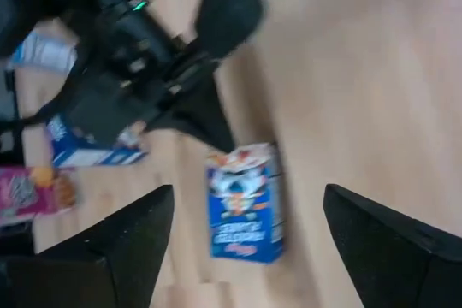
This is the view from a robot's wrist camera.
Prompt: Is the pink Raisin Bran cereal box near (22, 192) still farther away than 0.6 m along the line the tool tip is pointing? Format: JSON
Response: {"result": false}

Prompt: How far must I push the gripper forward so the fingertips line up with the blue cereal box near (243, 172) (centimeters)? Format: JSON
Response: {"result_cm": 16.7}

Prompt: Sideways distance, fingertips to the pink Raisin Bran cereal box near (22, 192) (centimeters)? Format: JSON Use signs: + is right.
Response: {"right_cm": -31.5}

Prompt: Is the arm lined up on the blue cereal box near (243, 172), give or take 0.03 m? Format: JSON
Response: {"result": false}

